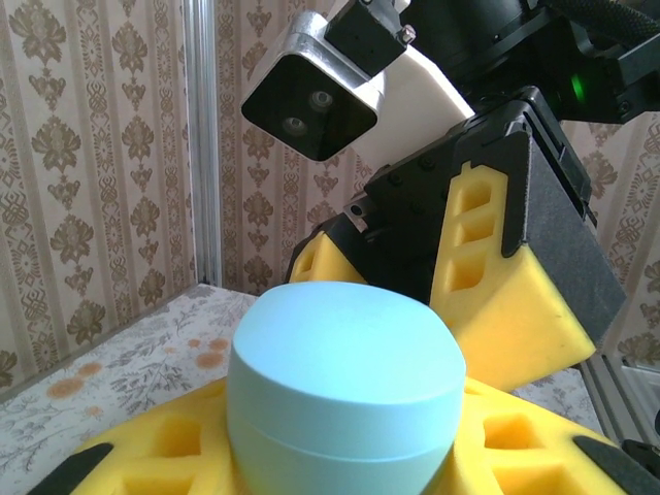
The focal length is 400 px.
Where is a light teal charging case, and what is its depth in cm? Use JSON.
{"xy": [347, 375], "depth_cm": 5.3}
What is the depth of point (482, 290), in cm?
9.2
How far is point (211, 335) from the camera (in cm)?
65.5
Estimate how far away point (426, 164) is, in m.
0.147
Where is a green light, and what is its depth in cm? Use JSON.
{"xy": [579, 88], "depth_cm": 19.7}
